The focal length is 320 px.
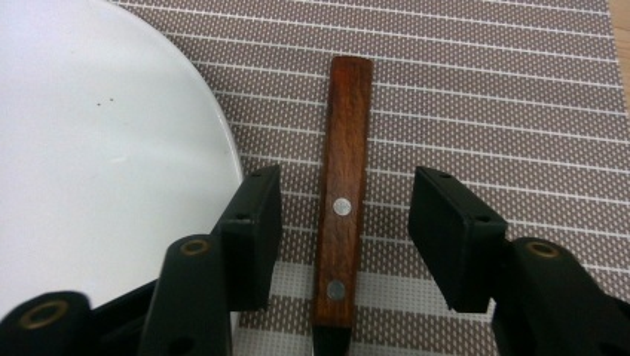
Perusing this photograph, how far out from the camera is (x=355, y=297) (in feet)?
0.36

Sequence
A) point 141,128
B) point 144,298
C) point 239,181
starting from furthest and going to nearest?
point 141,128, point 239,181, point 144,298

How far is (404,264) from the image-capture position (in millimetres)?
113

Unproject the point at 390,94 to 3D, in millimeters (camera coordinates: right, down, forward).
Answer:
(31, -34, 132)

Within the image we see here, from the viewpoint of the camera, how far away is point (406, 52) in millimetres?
138

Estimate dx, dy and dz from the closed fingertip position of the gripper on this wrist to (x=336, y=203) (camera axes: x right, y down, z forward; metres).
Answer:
(-0.001, 0.002, -0.001)

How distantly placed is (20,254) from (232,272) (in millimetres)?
89

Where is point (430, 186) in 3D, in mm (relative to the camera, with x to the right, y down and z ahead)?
(30, 2, 85)

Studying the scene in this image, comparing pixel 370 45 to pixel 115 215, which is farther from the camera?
pixel 370 45

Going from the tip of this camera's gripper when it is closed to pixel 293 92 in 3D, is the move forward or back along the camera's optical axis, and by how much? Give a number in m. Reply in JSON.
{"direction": "forward", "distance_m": 0.019}

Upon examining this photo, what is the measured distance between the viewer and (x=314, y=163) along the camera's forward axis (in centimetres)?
12.3

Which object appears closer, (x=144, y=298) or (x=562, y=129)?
(x=144, y=298)

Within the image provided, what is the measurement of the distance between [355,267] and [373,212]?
2.2 cm

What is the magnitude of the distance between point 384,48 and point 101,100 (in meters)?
0.12

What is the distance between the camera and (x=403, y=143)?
0.414 feet

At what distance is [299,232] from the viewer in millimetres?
116

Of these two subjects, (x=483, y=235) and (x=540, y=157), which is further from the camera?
(x=540, y=157)

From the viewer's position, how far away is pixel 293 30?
13.9cm

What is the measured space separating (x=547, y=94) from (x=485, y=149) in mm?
39

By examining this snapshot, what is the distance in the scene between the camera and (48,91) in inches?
4.85

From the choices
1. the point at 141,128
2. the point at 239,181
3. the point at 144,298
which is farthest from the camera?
the point at 141,128

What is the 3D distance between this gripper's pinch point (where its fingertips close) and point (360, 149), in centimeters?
1.9

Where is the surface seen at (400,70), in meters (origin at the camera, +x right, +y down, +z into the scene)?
(0.036, -0.045, 0.135)

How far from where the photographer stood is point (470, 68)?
136mm

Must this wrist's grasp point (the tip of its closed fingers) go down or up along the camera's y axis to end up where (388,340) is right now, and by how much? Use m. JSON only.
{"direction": "down", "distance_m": 0.047}

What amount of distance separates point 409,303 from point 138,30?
137 mm
